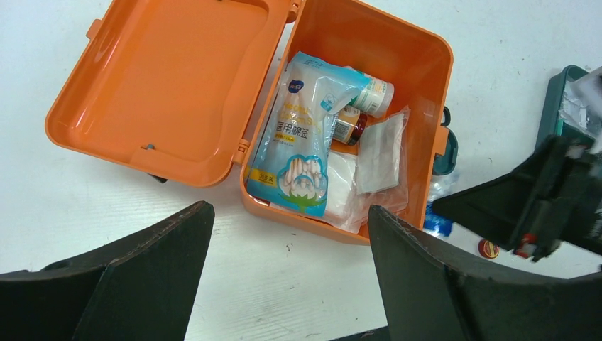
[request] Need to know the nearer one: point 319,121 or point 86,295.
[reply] Point 86,295
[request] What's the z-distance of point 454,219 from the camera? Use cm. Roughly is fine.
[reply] 30 cm
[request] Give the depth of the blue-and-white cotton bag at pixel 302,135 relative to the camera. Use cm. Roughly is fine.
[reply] 32 cm
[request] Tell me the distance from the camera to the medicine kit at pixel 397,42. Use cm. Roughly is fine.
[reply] 32 cm
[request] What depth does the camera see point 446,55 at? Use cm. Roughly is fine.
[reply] 29 cm
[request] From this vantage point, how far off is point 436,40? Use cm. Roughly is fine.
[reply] 30 cm
